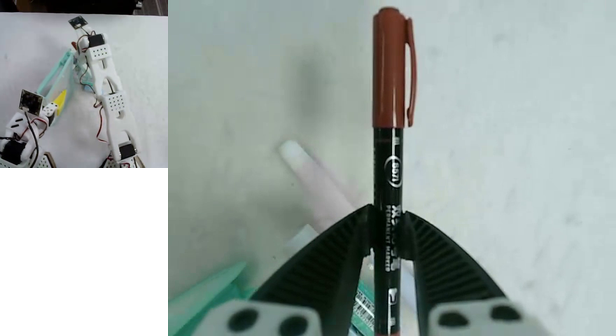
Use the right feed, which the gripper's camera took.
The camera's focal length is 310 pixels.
Input: What's the distance to the pale stick at pixel (309,168) from the camera position?
A. 0.174m
B. 0.122m
Output: A.
Input: What's the distance to point (222,249) from the camera position?
A. 0.295m
B. 0.176m
Output: B.
Input: What's the distance to the brown-capped marker at pixel (390,105) from the camera position?
A. 0.030m
B. 0.121m
C. 0.060m
Output: B.
